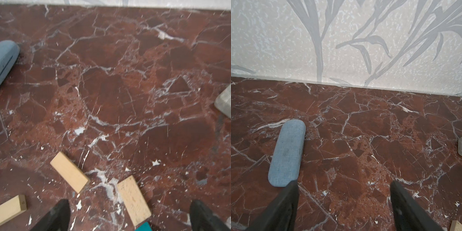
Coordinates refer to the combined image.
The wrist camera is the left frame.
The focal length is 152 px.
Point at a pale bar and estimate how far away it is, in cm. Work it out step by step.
Pixel: (134, 200)
Edges: (124, 205), (143, 196)
Size in the image = √((143 - 124)² + (205 - 196)²) = 21 px
Real size ≈ 3.1 cm
Depth = focal length × real size / size in the image = 152 × 3.1 / 21 = 22.4 cm
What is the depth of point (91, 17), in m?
0.44
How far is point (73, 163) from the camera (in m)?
0.28
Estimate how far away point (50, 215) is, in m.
0.08
